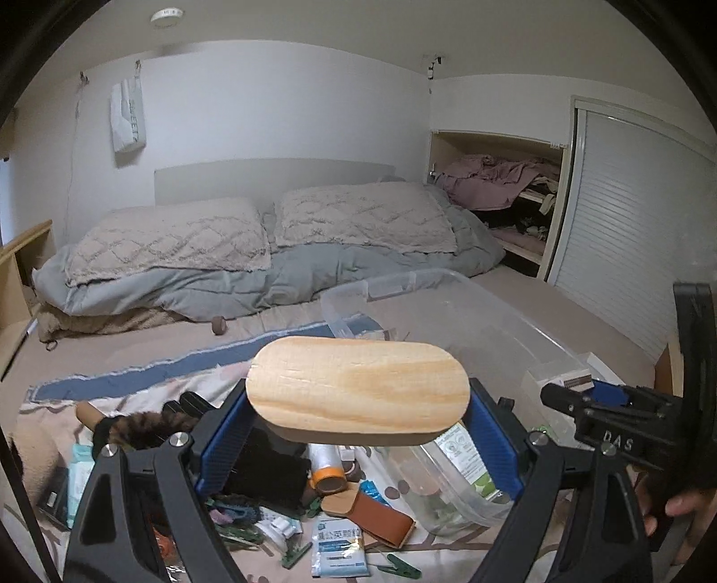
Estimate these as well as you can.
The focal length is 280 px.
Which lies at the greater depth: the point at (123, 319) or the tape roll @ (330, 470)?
the point at (123, 319)

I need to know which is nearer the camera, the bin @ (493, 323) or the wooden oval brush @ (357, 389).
the wooden oval brush

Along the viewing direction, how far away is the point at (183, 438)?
6.7 centimetres

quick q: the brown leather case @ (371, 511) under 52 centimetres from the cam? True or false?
true

